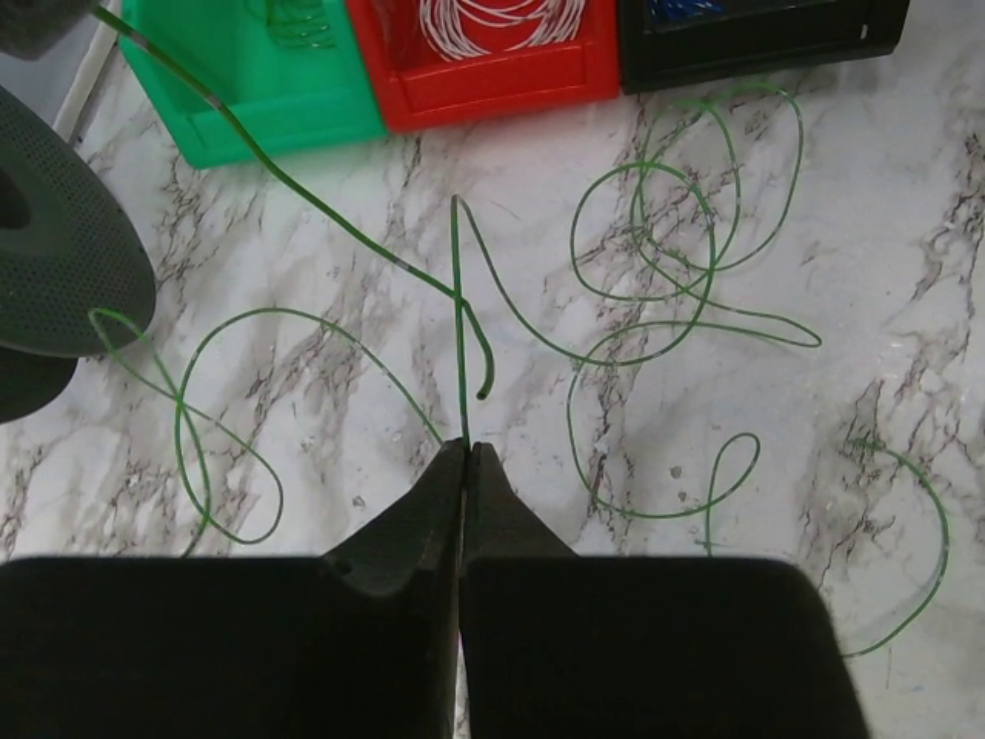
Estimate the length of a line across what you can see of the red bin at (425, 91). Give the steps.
Physical size ~ 12.3 cm
Edges: (365, 66), (619, 66)
Size in pixels = 619 - 365 = 254 px
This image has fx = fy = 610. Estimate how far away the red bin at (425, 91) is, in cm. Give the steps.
Distance = focal length * physical size / size in pixels = 610 * 12.3 / 254 = 29.5 cm
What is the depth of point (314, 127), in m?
0.320
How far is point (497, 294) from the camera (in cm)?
32.3
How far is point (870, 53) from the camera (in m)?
0.268
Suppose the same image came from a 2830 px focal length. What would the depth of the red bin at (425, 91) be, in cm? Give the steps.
Distance = focal length * physical size / size in pixels = 2830 * 12.3 / 254 = 137.0 cm
